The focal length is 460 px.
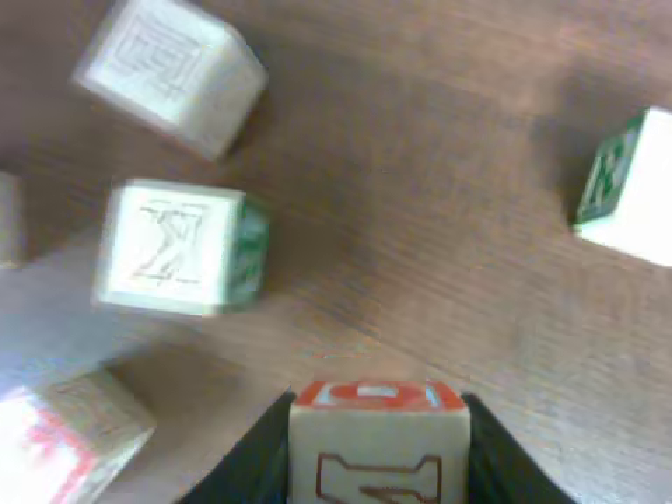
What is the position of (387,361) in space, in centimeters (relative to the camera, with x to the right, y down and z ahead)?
(1.6, 3.4, 14.2)

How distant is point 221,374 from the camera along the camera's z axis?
0.484 ft

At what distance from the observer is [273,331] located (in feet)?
0.481

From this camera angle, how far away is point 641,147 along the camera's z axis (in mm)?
107

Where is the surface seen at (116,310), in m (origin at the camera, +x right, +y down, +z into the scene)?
(-0.070, 0.019, 0.153)

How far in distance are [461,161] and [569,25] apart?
0.059 metres

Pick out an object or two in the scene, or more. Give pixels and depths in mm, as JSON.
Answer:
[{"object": "light-wood block", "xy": [381, 447], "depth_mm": 71}]

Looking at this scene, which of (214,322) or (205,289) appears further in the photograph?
(214,322)

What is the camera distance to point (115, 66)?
4.89 inches

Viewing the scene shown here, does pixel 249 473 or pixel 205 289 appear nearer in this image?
pixel 249 473

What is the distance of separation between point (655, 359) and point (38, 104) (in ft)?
0.715

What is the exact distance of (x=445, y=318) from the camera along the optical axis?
14.1cm

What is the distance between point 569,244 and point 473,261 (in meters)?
0.031

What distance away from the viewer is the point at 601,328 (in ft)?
0.443

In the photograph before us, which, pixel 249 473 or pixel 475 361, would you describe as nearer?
pixel 249 473

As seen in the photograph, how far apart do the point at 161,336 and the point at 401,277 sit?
7.9cm

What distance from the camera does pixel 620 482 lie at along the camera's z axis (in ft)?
0.430

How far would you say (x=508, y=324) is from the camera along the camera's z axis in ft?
0.454
